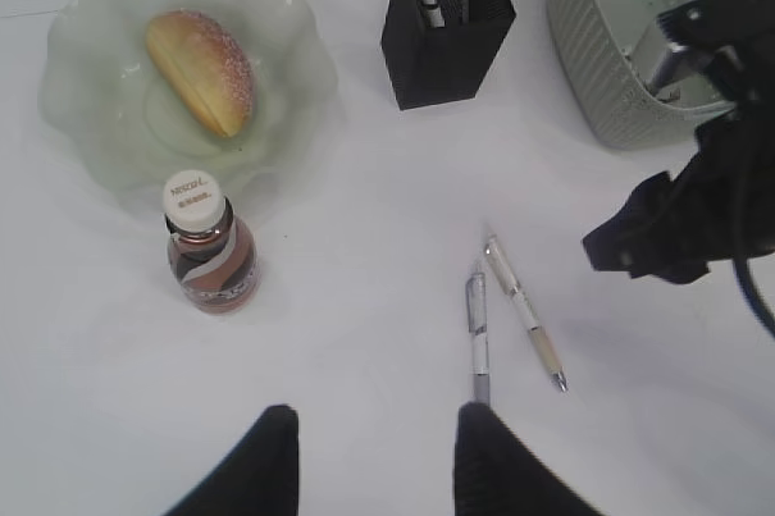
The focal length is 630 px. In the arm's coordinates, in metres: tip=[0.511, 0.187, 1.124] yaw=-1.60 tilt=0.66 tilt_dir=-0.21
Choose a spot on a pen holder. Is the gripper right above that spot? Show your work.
Pen holder: pixel (448, 56)
Spot straight below the gripper: (302, 459)
Gap right in the picture ≈ 0.098 m
Gap up in the picture ≈ 0.303 m
Picture right, in the arm's axes = (cos(yaw), sin(yaw)) = (cos(-1.60), sin(-1.60)) = (-0.029, -1.000)
Picture up, in the arm's axes = (-sin(yaw), cos(yaw)) = (1.000, -0.029)
Move = gap right × picture right + gap up × picture up = 0.098 × (-0.029, -1.000) + 0.303 × (1.000, -0.029) = (0.300, -0.107) m
Target = tip + move = (0.511, 0.187) + (0.300, -0.107) = (0.811, 0.080) m
Distance to move = √(0.300² + (-0.107)²) = 0.319 m
Lined up (within 0.02 m)? 0.319 ≥ 0.02, so no
